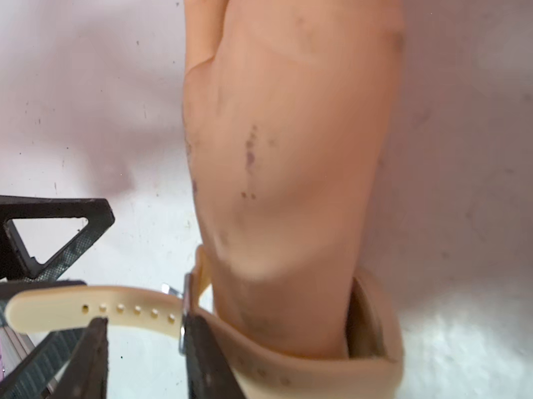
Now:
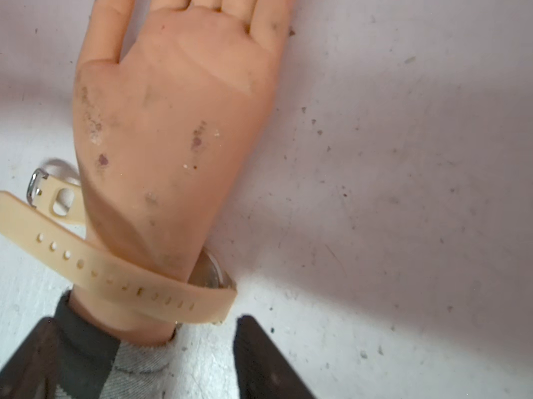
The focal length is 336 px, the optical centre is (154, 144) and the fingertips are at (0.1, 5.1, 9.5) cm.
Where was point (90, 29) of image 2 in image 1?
[187, 34]
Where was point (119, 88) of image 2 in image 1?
[202, 97]
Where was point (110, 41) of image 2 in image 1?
[204, 39]
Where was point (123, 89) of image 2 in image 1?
[205, 96]
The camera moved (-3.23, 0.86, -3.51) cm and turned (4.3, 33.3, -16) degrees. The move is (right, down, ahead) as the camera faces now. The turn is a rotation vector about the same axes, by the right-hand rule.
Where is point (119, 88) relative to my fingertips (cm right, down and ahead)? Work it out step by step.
Match in image 1: (202, 97)
Lens distortion: small
Corrected for the turn = (202, 97) rotated by (-4.3, -33.3, 16) degrees = (8, 107)
Shift in x = 8 - 119 = -111 px
Pixels from centre = 8 - 154 = -146 px
Depth = (focal length * move right - pixels from centre * move ahead) / shift = (336 * (-3.23) - (-146) * (-3.51)) / (-111) = (-1085.28 - 512.46) / (-111) = -1597.74 / (-111) = 14.4 cm
Right of the camera: about -1.5 cm
Down from the camera: about -2.2 cm
Offset = (right, down, depth) - fingertips = (-1.5, -2.2, 14.4) - (0.1, 5.1, 9.5) = (-1.6, -7.3, 4.9) cm
Between the fingers? no
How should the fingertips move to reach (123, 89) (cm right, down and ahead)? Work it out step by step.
Match in image 1: (205, 96)
Lens distortion: small
Corrected for the turn = (205, 96) rotated by (-4.3, -33.3, 16) degrees = (12, 107)
Shift in x = 12 - 123 = -111 px
Pixels from centre = 12 - 154 = -142 px
Depth = (focal length * move right - pixels from centre * move ahead) / shift = (336 * (-3.23) - (-142) * (-3.51)) / (-111) = (-1085.28 - 498.42) / (-111) = -1583.7 / (-111) = 14.3 cm
Right of the camera = (x - centre x) * depth / focal length = (123 - 154) * 14.3 / 336 = -1.3 cm
Down from the camera = (y - centre y) * depth / focal length = (89 - 144) * 14.3 / 336 = -2.3 cm
Offset = (right, down, depth) - fingertips = (-1.3, -2.3, 14.3) - (0.1, 5.1, 9.5) = (-1.4, -7.4, 4.8) cm
Between the fingers? no
